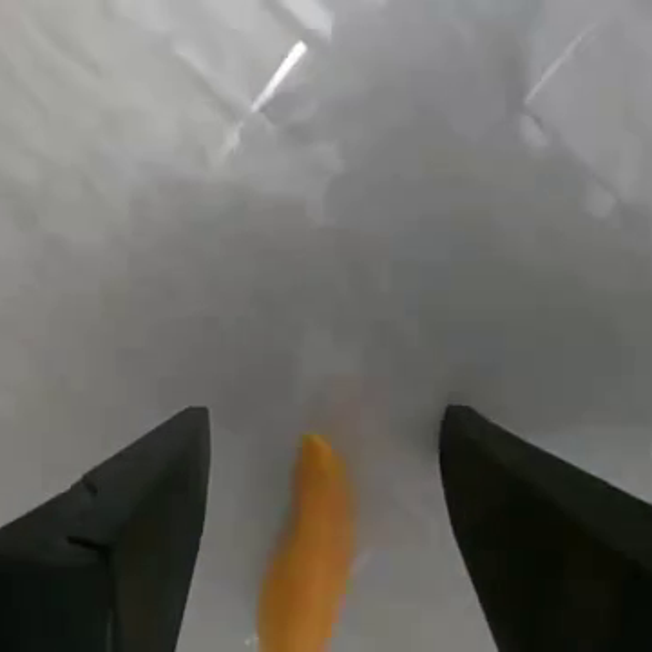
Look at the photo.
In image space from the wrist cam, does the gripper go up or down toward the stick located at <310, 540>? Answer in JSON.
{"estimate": "down"}
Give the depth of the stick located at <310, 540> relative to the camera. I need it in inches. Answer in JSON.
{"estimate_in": 4.4}
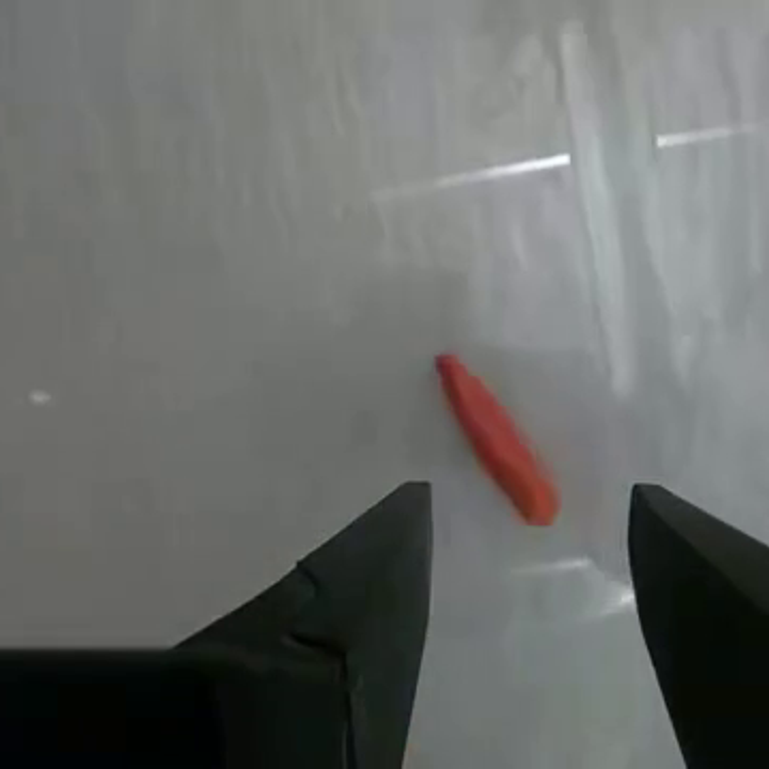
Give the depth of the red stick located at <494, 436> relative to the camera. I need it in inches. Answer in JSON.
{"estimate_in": 7.7}
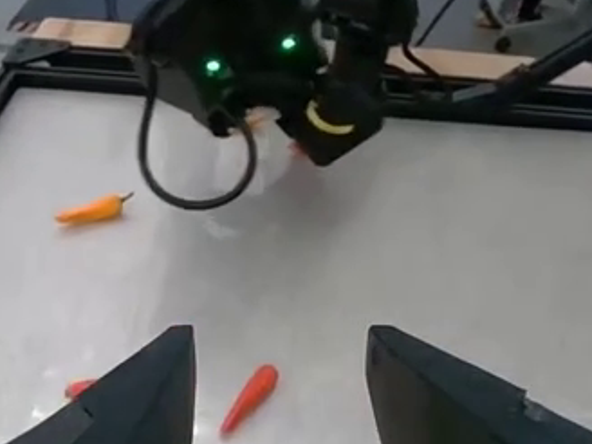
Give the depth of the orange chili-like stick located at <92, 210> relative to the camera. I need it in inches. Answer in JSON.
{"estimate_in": 18.7}
